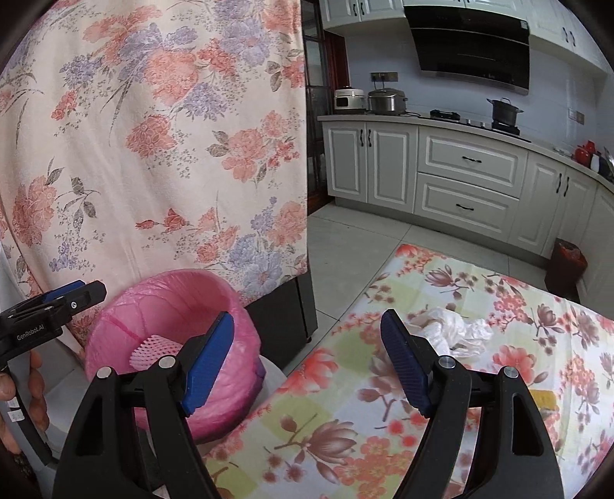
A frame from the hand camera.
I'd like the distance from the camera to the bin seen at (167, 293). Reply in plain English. 33.2 centimeters, roughly.
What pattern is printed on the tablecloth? Red and pink flowers
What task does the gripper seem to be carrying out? It seems to be clearing trash from the table into a bin.
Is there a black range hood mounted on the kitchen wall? Yes, a black range hood is mounted on the kitchen wall.
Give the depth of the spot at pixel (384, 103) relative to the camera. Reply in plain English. Around 139.4 centimeters.
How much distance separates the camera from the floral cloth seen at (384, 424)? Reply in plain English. About 18.5 centimeters.
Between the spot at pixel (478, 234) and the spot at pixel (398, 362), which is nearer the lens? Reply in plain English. The spot at pixel (398, 362) is nearer.
